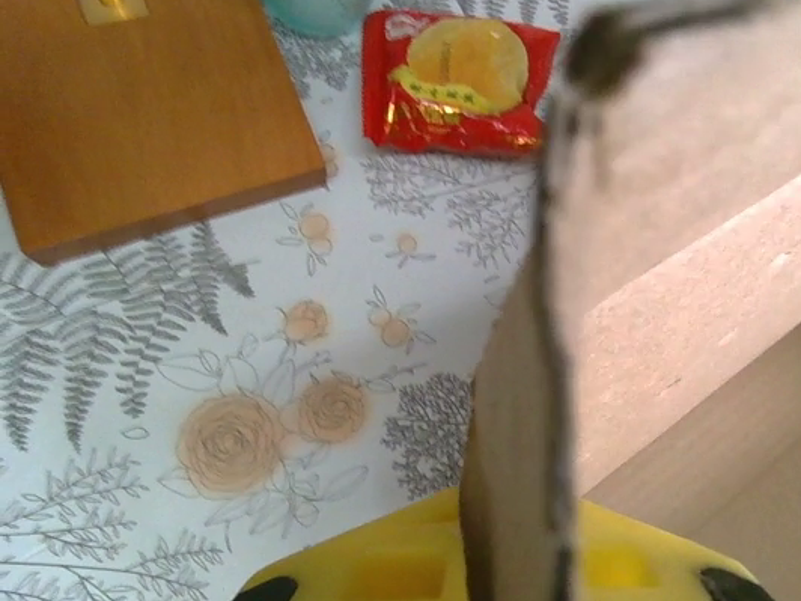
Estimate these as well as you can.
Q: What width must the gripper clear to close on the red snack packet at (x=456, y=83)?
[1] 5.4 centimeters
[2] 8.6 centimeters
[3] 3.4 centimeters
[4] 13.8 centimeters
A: 2
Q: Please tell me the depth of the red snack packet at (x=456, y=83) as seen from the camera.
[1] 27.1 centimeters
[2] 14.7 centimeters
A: 1
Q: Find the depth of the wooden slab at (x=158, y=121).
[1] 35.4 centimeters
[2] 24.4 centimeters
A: 2
